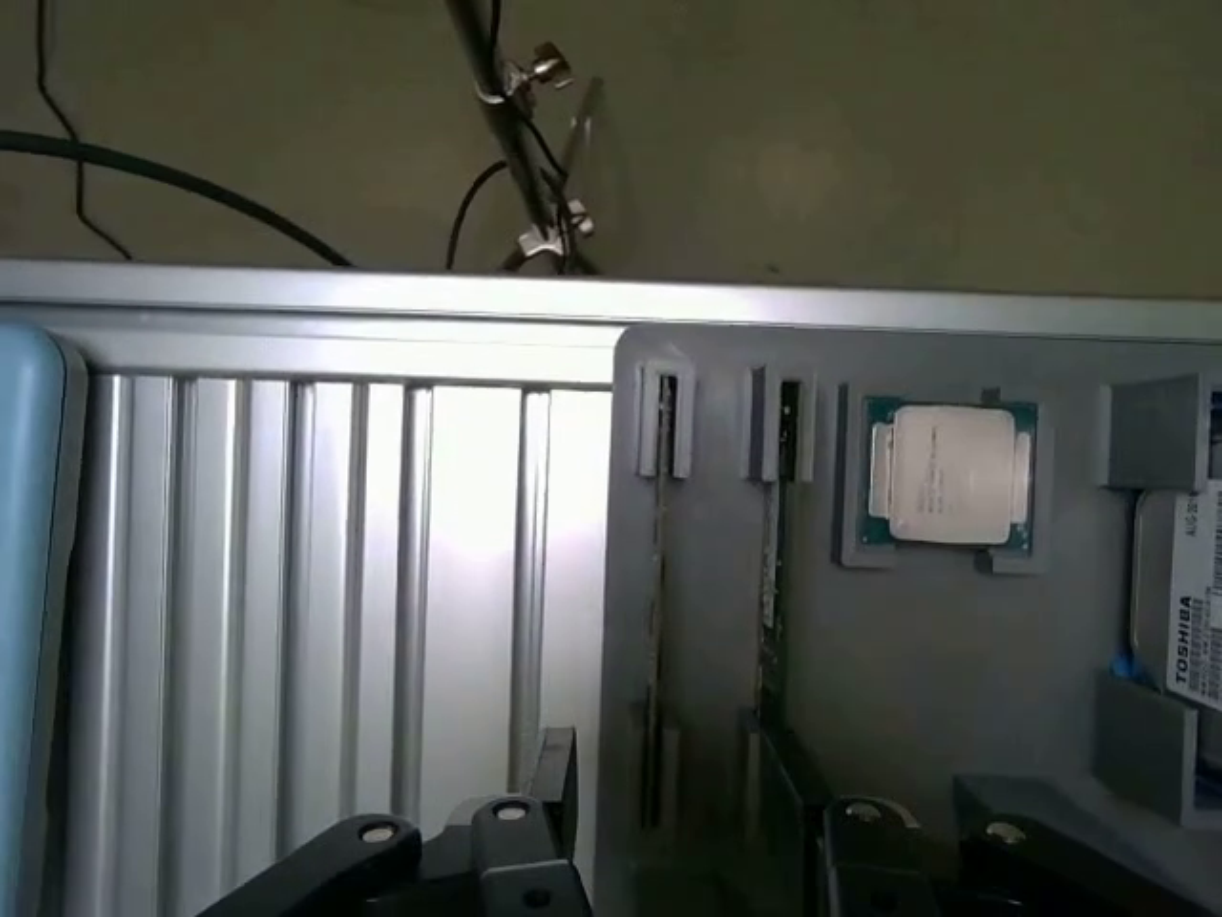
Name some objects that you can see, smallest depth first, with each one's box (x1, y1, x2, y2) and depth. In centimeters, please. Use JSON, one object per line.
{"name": "gray plastic tray", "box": [600, 327, 1222, 839], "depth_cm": 24.3}
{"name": "black metal stand", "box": [447, 0, 601, 275], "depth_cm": 42.7}

